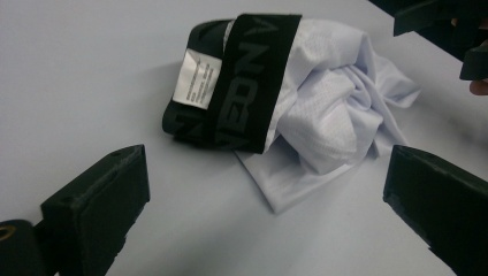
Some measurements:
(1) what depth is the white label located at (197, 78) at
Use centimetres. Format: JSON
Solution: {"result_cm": 14.3}
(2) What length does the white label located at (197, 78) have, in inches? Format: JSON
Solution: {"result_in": 1.2}
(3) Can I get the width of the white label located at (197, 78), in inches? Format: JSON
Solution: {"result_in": 0.8}
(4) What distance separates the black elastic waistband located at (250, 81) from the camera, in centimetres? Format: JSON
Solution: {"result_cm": 13.8}
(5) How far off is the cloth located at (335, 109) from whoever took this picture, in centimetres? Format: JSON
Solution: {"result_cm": 14.9}
